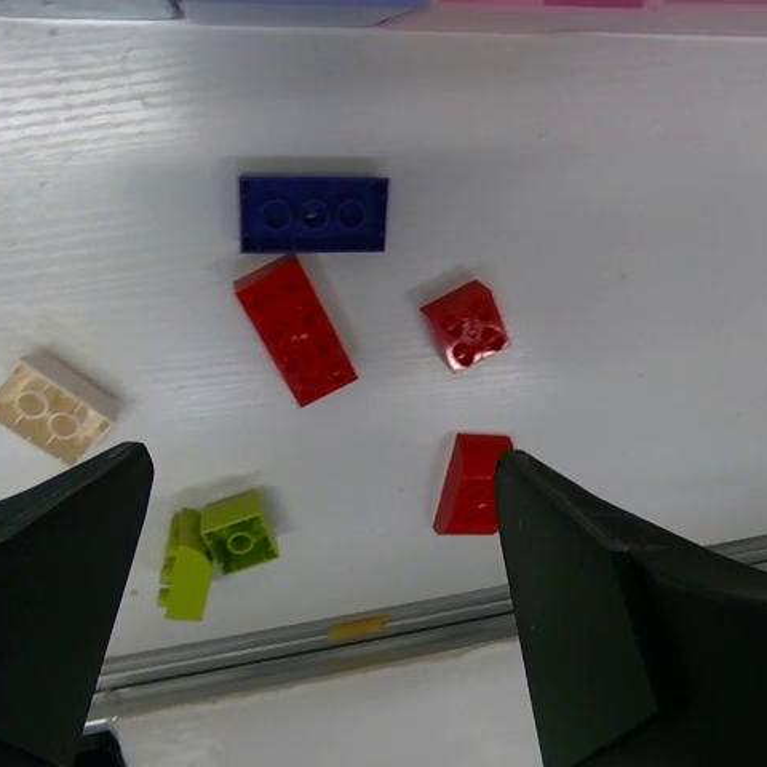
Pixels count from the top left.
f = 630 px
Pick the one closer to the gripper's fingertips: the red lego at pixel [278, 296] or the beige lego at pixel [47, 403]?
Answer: The red lego
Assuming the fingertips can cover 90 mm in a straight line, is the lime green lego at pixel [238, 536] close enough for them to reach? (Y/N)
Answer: N
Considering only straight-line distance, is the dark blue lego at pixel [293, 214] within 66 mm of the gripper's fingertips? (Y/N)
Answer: N
